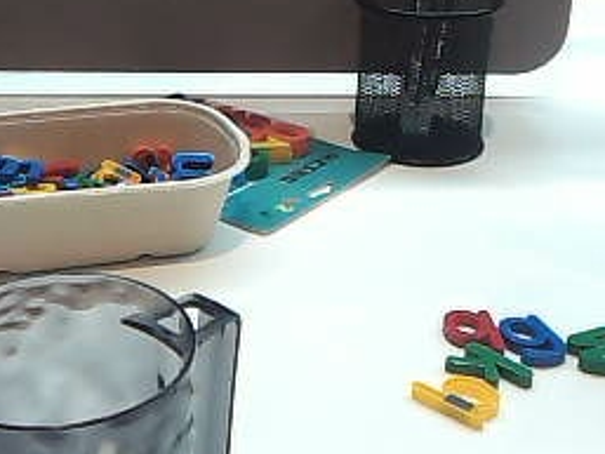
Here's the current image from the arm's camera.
Q: Tell me: point column 64, row 236 or point column 382, row 78, which is nearer the camera?
A: Point column 64, row 236.
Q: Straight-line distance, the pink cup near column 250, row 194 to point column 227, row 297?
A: Can't see any pink cup.
Q: How far from the camera would you say point column 95, row 3 is?
A: 27.8 inches.
Q: Can you see the dark translucent cup? Answer yes or no.
A: Yes.
